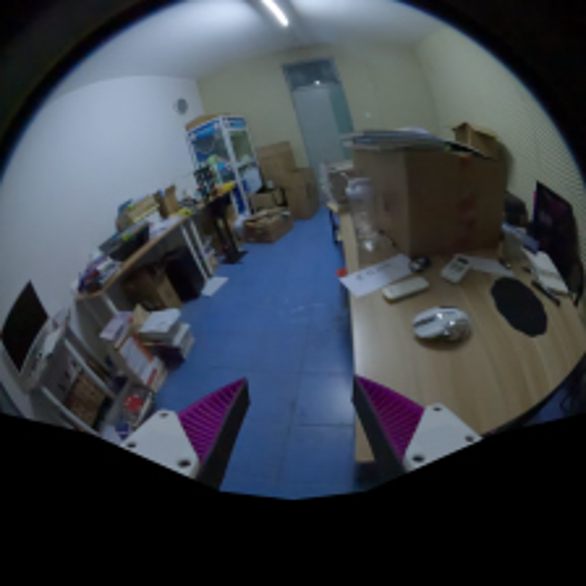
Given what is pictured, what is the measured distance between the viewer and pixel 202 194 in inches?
86.39

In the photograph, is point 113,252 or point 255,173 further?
point 255,173

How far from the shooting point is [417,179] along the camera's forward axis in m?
0.448

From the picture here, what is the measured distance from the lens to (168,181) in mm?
2343

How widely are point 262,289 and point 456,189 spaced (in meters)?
1.700

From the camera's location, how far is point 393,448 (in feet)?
0.243

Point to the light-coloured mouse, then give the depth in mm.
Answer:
(440, 325), 349 mm

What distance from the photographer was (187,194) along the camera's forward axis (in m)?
2.639

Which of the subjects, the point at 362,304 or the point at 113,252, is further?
the point at 113,252

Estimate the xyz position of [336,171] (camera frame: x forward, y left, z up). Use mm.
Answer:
(926, -194, 550)

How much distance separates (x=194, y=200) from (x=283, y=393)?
2320 millimetres

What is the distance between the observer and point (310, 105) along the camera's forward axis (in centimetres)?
277.3

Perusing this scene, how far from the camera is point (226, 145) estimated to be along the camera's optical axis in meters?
2.604

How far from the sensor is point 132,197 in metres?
1.801

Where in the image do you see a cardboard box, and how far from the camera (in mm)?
(427, 192), 463 mm

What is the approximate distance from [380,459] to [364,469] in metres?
0.953

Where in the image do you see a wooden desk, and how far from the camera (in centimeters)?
(432, 367), 32.4 centimeters

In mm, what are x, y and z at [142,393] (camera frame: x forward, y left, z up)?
(1143, 992, -666)

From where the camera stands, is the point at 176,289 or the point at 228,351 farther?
the point at 176,289

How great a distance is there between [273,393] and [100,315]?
5.016ft
